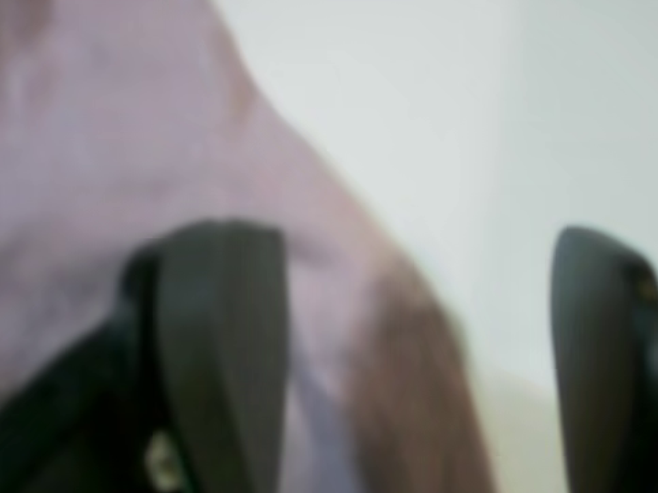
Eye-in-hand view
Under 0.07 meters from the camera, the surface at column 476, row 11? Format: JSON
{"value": false}

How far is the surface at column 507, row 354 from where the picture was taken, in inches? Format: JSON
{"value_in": 6}

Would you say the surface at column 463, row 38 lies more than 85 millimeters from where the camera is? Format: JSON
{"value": true}

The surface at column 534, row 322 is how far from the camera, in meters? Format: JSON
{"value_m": 0.15}

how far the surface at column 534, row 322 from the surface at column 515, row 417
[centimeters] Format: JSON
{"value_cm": 2}

